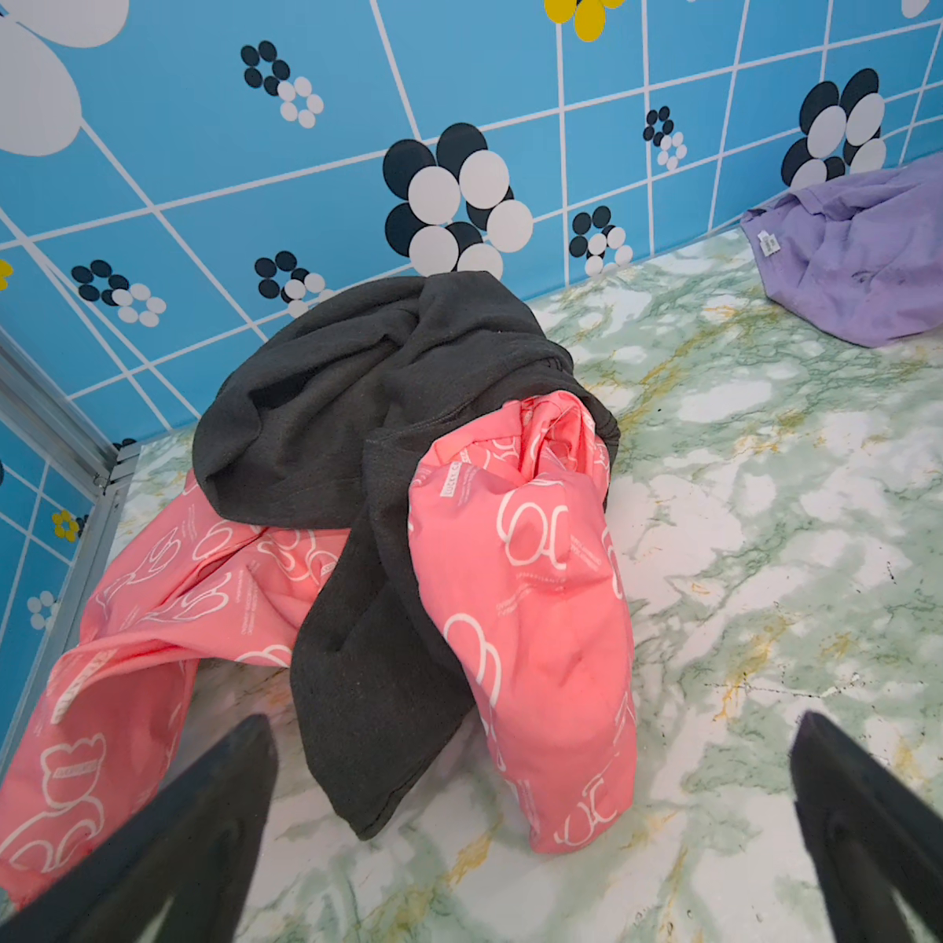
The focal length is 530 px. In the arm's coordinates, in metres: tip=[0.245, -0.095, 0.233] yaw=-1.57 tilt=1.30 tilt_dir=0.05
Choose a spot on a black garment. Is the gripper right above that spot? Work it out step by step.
Black garment: pixel (410, 355)
Spot straight below the gripper: (610, 934)
Error right in the picture: about -0.096 m
Error up in the picture: about 0.278 m
Picture right, in the arm's axes = (cos(yaw), sin(yaw)) = (cos(-1.57), sin(-1.57)) = (0.001, -1.000)
Picture up, in the arm's axes = (-sin(yaw), cos(yaw)) = (1.000, 0.001)
Move = error right * picture right + error up * picture up = -0.096 * (0.001, -1.000) + 0.278 * (1.000, 0.001) = (0.278, 0.096) m
Goal = tip + move = (0.245, -0.095) + (0.278, 0.096) = (0.523, 0.001) m
Distance to move = sqrt(0.278^2 + 0.096^2) = 0.294 m
Lined up (within 0.02 m)? 0.294 >= 0.02, so no
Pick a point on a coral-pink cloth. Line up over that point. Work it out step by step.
Coral-pink cloth: pixel (515, 558)
Spot straight below the gripper: (610, 934)
Error right in the picture: about -0.014 m
Error up in the picture: about 0.085 m
Picture right, in the arm's axes = (cos(yaw), sin(yaw)) = (cos(-1.57), sin(-1.57)) = (0.001, -1.000)
Picture up, in the arm's axes = (-sin(yaw), cos(yaw)) = (1.000, 0.001)
Move = error right * picture right + error up * picture up = -0.014 * (0.001, -1.000) + 0.085 * (1.000, 0.001) = (0.085, 0.014) m
Goal = tip + move = (0.245, -0.095) + (0.085, 0.014) = (0.330, -0.081) m
Distance to move = sqrt(0.085^2 + 0.014^2) = 0.086 m
Lined up already (within 0.02 m)? 0.086 >= 0.02, so no
